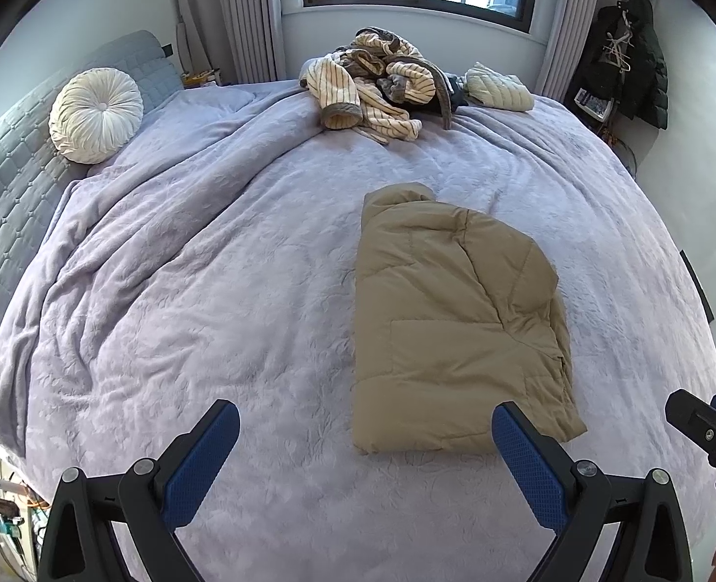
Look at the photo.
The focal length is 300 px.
Relative to the camera, the bed at pixel (224, 294) sits at a depth of 449 mm.
The z-distance from the camera to the folded tan coat at pixel (452, 334) is 291 mm.
From the viewpoint of this photo, the point at (369, 242) is 372 mm away.
The point at (228, 286) lies at roughly 459 mm from the camera.
Along the camera's viewing axis, the point at (304, 534) is 252 mm out.
The actual distance between the folded tan coat at pixel (452, 334) and the point at (245, 260) is close to 358 mm.
